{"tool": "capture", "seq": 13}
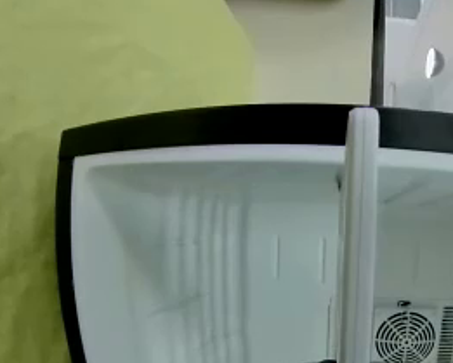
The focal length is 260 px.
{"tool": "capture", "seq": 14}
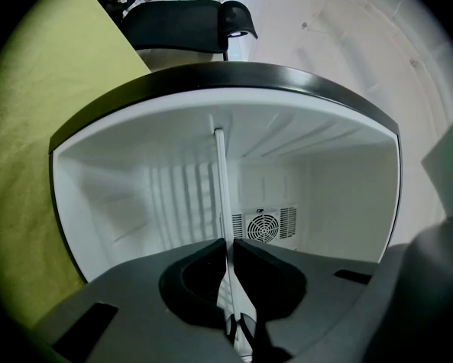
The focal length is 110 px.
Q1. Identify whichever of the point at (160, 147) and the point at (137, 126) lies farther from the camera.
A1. point at (160, 147)

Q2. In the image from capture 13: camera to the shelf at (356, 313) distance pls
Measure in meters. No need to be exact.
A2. 0.07

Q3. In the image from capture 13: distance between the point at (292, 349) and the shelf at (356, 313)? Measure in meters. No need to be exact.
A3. 0.28

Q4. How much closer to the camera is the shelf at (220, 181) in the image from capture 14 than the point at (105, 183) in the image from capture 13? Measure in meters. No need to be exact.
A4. 0.11

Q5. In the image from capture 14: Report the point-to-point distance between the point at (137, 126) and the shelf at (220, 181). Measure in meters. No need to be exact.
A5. 0.08

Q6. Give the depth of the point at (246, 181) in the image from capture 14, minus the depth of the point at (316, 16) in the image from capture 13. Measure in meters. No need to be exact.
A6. -0.28

